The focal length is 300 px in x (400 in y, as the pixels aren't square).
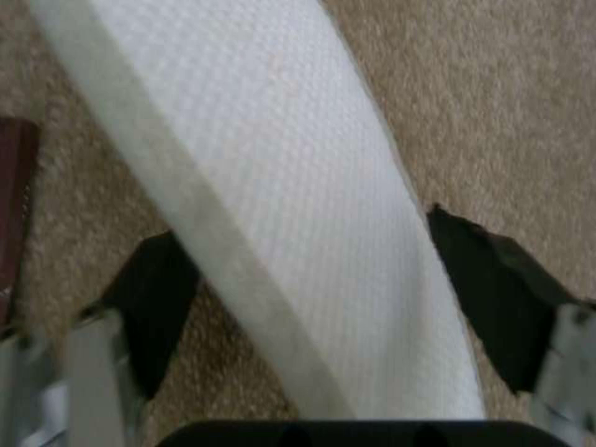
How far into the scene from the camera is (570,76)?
0.176 m

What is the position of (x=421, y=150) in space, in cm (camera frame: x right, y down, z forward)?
(5.8, -2.6, 14.4)

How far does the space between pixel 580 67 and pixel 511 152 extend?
0.245ft

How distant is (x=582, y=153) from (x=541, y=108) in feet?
0.112

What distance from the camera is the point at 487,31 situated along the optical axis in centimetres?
15.8

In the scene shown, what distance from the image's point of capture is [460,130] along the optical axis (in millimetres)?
147

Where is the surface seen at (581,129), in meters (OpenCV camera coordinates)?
(0.162, -0.040, 0.174)

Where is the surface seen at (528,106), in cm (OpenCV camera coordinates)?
(12.3, -4.7, 16.2)

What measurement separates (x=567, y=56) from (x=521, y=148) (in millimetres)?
62

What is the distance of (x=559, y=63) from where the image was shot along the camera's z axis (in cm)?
17.4

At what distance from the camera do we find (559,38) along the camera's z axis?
0.577 feet

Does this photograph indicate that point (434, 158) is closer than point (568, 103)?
Yes

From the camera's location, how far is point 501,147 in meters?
0.153

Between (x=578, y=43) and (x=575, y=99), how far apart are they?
0.028 metres

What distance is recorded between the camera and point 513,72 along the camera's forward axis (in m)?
0.161

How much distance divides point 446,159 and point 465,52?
0.143ft

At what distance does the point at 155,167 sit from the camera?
0.070m

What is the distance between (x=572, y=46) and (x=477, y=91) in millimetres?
82

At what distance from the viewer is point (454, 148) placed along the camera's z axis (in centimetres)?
14.5
